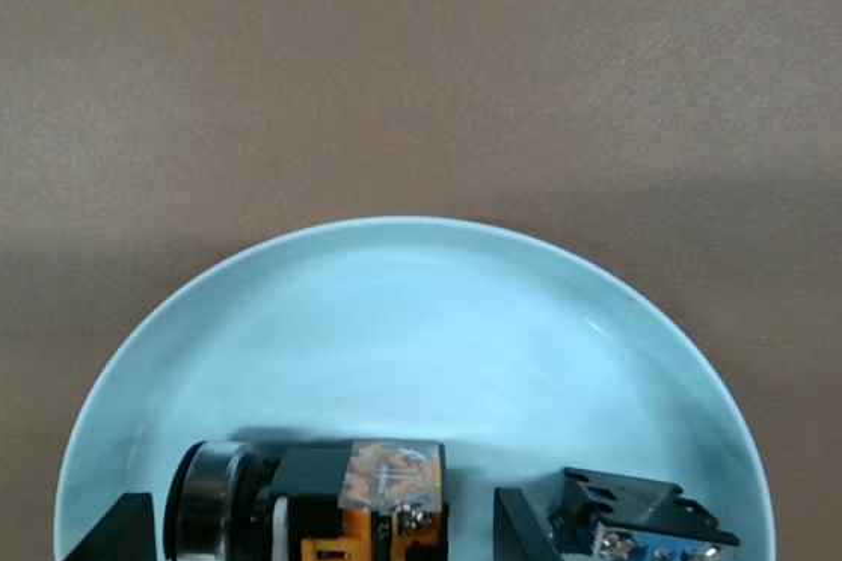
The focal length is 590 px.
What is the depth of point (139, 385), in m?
0.15
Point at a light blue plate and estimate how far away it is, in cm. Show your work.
Location: (474, 337)
Edges: (76, 427), (746, 427)
Apparent span = 746 − 76 = 670 px
True span ≈ 16.4 cm
Depth = focal length × true span ÷ apparent span = 590 × 16.4 ÷ 670 = 14.4 cm
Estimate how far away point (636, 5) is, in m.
0.14
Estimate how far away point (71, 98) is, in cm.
15.7
